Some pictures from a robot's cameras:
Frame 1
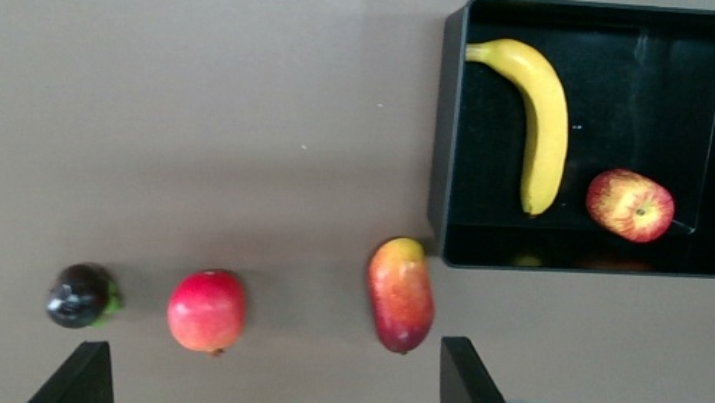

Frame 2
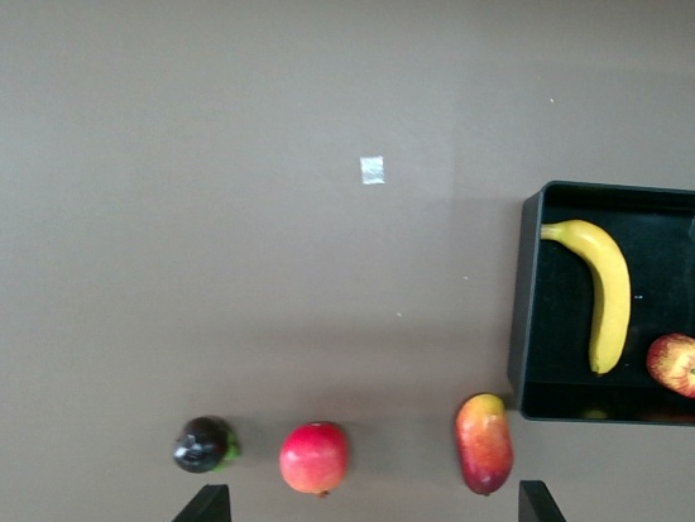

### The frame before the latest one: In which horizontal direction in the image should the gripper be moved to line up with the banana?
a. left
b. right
b.

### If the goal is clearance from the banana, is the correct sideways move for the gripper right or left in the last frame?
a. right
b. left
b.

